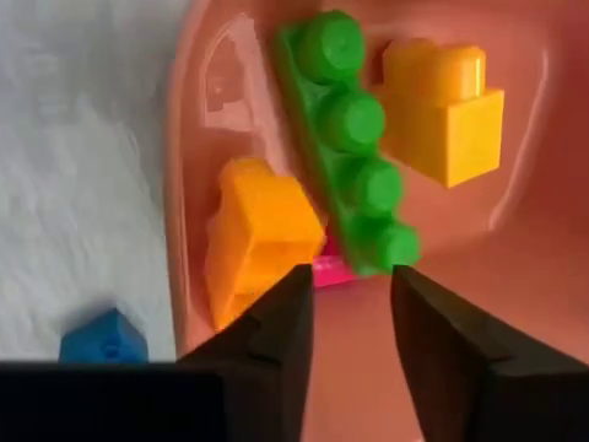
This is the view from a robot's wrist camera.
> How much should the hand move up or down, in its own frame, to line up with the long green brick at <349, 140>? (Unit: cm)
up: 2.9
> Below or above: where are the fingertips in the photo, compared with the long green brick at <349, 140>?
below
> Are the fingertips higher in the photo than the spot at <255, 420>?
yep
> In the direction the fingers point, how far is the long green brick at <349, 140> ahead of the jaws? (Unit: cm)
7.5
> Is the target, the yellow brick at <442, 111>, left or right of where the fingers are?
right
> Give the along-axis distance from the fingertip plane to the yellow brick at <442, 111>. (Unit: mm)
82
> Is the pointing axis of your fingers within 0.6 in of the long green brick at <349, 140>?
nope
